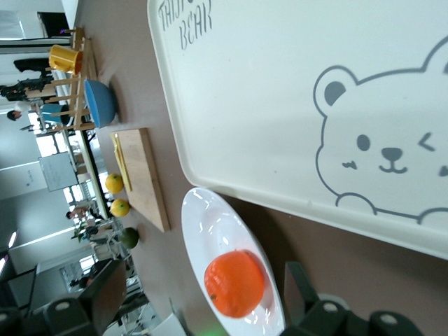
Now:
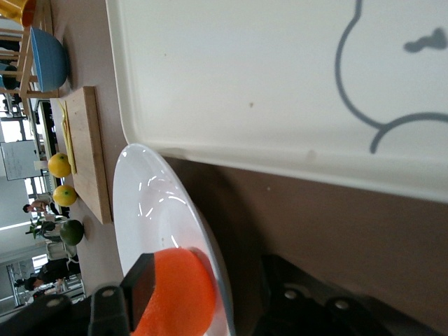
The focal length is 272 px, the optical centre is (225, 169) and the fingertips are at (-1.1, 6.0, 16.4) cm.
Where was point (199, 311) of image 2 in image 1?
[255, 288]
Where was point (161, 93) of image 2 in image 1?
[212, 150]
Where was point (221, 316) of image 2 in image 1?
[268, 291]
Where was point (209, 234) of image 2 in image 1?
[257, 241]
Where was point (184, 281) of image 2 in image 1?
[243, 270]
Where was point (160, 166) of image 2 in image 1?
[220, 202]
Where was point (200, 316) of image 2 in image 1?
[256, 291]
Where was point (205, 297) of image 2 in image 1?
[257, 279]
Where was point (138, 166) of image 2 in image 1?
[201, 200]
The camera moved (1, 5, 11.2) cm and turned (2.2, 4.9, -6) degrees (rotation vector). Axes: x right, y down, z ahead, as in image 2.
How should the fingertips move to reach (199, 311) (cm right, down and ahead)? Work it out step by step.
In image 1: (255, 288)
Lens distortion: small
With the camera's turn undone = (255, 288) rotated by (-2.2, -4.9, 6) degrees = (219, 301)
Parallax in x = 219 - 199 = 20 px
Pixels from centre = 219 - 225 = -6 px
Depth = (focal length * move right - pixels from centre * move ahead) / parallax = (272 * 1 - (-6) * 11.2) / 20 = (272 - (-67.2)) / 20 = 339.2 / 20 = 17.0 cm
Right of the camera: about -1.7 cm
Down from the camera: about 9.1 cm
From the fingertips = (right, down, depth) - fingertips = (-1.7, 9.1, 17.0) - (-1.1, 6.0, 16.4) = (-0.6, 3.1, 0.6) cm
If I closed now, would that point be between the fingertips? no
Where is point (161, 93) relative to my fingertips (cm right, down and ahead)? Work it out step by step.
In image 1: (212, 150)
Lens distortion: small
With the camera's turn undone = (212, 150) rotated by (-2.2, -4.9, 6) degrees = (190, 158)
Parallax in y = 158 - 93 = 65 px
Pixels from centre = 158 - 169 = -11 px
Depth = (focal length * move down - pixels from centre * move ahead) / parallax = (272 * 5 - (-11) * 11.2) / 65 = (1360 - (-123.2)) / 65 = 1483.2 / 65 = 22.8 cm
Right of the camera = (x - centre x) * depth / focal length = (161 - 225) * 22.8 / 272 = -5.4 cm
Down from the camera = (y - centre y) * depth / focal length = (93 - 169) * 22.8 / 272 = -6.4 cm
From the fingertips = (right, down, depth) - fingertips = (-5.4, -6.4, 22.8) - (-1.1, 6.0, 16.4) = (-4.3, -12.4, 6.4) cm
If I closed now, would that point be between the fingertips? no
